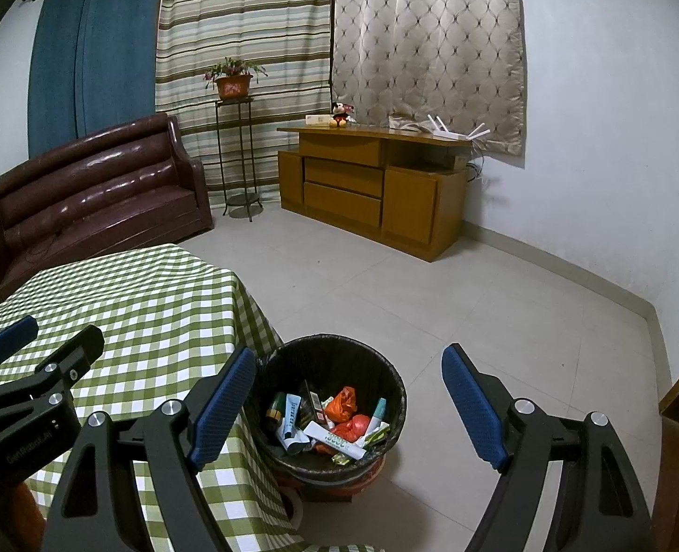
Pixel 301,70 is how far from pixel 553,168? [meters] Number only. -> 1.98
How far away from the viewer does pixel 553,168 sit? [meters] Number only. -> 1.23
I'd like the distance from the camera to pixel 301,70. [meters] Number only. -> 1.91
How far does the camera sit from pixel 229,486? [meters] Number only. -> 0.16
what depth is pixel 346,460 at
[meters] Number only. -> 0.33
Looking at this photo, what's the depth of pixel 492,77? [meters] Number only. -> 1.20
